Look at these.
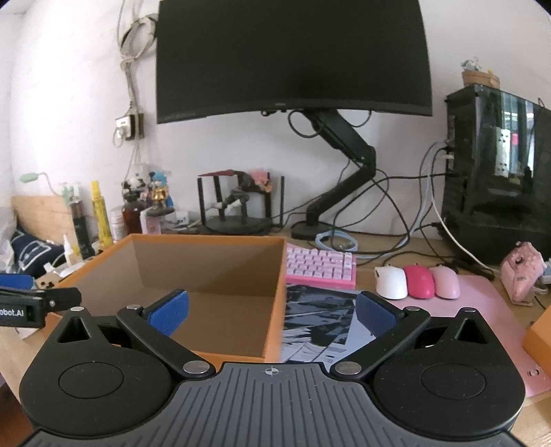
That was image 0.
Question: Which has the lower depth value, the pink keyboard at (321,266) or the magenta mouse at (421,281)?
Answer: the magenta mouse

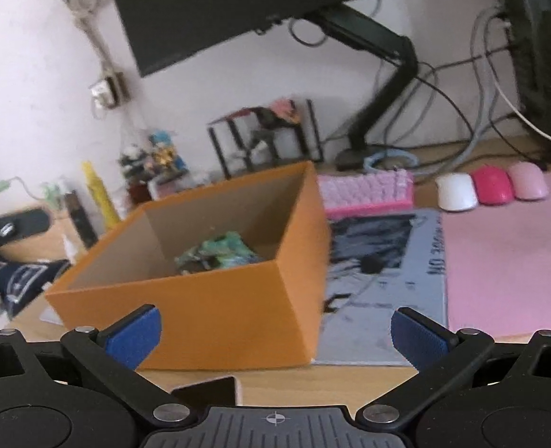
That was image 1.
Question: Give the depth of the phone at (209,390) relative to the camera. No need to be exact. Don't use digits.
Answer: thirty-one centimetres

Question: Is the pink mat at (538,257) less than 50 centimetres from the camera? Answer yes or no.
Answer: yes

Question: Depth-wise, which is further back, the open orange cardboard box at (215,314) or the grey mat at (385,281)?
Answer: the grey mat

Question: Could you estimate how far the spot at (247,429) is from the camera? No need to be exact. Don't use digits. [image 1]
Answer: five centimetres

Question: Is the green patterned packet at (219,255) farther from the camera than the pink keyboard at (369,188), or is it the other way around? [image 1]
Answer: the pink keyboard

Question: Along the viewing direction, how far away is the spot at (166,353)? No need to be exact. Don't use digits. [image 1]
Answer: thirty-four centimetres

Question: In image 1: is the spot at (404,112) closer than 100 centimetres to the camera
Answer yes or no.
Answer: yes

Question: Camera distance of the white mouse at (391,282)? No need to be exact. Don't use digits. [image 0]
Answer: forty-three centimetres

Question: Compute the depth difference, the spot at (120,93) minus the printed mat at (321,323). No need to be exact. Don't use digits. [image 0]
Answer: forty-three centimetres

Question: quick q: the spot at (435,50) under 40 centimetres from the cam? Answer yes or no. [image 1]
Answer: no

